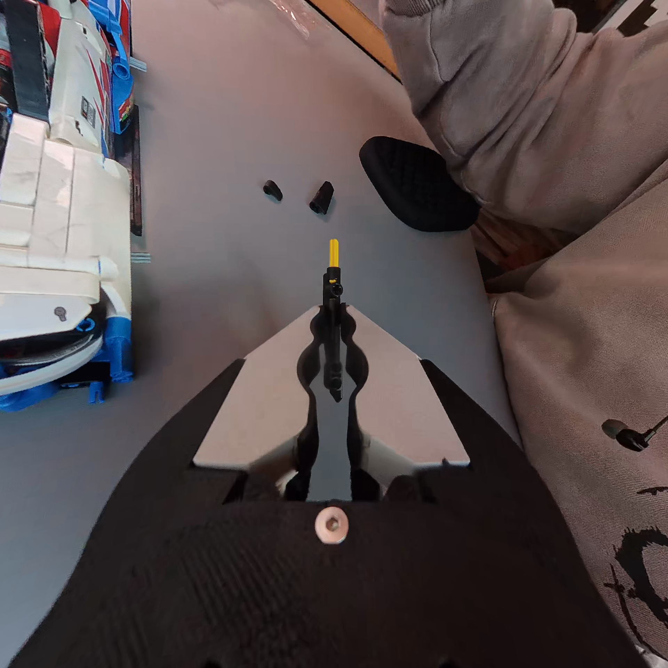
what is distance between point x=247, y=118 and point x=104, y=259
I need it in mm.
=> 213 mm
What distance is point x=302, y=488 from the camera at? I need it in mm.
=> 139 mm
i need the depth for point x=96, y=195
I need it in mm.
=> 100 mm
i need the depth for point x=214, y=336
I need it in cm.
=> 14.9 cm
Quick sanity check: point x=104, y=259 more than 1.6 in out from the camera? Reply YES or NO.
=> YES
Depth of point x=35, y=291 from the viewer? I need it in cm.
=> 8.0 cm
